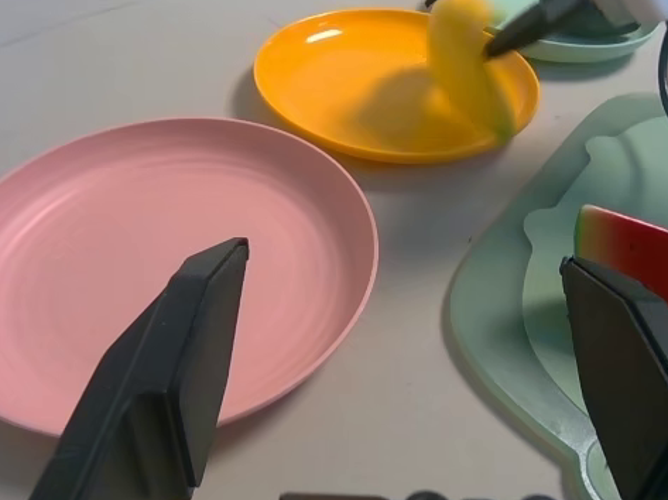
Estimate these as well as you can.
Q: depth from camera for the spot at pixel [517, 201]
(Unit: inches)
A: Close to 12.2 in.
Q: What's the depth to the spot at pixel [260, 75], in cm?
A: Estimated at 36.9 cm.
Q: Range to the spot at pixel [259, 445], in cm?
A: It's 21.2 cm away.
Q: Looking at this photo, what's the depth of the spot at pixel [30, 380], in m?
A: It's about 0.223 m away.
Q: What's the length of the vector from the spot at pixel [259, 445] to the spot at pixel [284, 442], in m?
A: It's about 0.010 m.
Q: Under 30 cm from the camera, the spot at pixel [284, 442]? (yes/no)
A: yes
